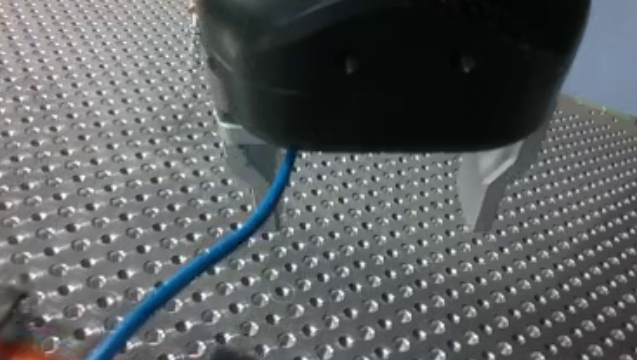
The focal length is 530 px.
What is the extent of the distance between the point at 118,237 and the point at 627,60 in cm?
94.6

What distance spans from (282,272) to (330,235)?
0.175 feet

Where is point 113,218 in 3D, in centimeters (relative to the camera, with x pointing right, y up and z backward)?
(-11.9, -2.2, -31.0)

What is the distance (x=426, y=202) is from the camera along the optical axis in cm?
40.1

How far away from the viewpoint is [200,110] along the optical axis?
430 mm

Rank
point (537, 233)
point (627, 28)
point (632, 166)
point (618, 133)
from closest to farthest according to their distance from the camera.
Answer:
point (537, 233) → point (632, 166) → point (618, 133) → point (627, 28)

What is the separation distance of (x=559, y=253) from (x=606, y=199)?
0.127 metres

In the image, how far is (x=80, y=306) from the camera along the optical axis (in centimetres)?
25.8

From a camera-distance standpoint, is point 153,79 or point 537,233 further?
point 153,79

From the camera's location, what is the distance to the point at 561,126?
0.596 meters

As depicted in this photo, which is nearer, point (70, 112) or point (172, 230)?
point (172, 230)

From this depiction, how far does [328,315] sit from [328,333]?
1.2 cm

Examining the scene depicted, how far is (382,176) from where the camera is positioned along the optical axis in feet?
1.367

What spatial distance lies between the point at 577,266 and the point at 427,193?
11.9 centimetres

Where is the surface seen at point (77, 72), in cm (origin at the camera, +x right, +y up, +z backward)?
(-19.3, 8.6, -43.0)

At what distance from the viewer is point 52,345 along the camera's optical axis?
239 millimetres

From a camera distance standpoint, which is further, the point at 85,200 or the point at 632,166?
the point at 632,166

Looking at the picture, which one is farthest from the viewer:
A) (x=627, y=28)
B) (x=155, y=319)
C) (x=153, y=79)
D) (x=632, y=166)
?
(x=627, y=28)

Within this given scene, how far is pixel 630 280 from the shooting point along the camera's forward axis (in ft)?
1.261

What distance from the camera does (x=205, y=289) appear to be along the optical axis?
0.929ft

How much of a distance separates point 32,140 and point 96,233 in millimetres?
99

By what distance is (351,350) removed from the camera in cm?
27.3

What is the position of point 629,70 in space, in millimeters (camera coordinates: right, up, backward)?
(549, 193, -924)
